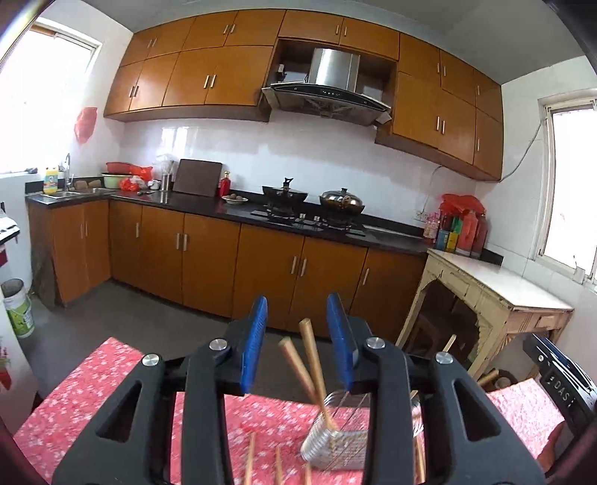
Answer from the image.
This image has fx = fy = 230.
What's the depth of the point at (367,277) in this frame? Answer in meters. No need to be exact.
Approximately 1.3 m.
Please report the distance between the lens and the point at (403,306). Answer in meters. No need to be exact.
It's 1.4 m away.
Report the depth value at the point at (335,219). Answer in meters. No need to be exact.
Approximately 1.5 m.
